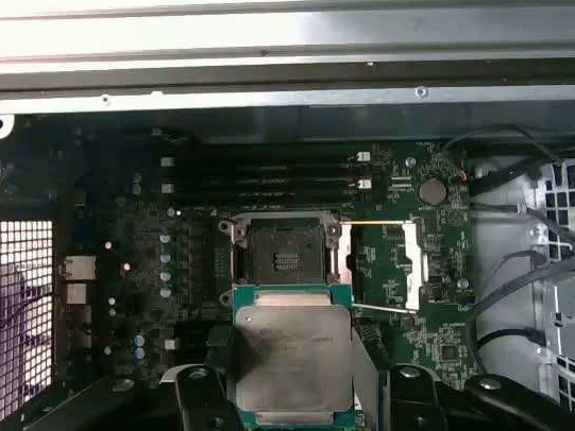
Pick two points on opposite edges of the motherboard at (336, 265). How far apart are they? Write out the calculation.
Physical size ≈ 28.3 cm
Opposite edges: (96, 265), (471, 265)
Size in the image = 471 - 96 = 375 px
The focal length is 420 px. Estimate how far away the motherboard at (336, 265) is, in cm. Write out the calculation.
Distance = focal length × physical size / size in the image = 420 × 28.3 / 375 = 31.7 cm
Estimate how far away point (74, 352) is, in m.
0.309
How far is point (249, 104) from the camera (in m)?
0.184
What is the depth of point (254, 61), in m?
0.358
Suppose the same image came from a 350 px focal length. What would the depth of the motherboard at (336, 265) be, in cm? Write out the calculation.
Distance = focal length × physical size / size in the image = 350 × 28.3 / 375 = 26.4 cm
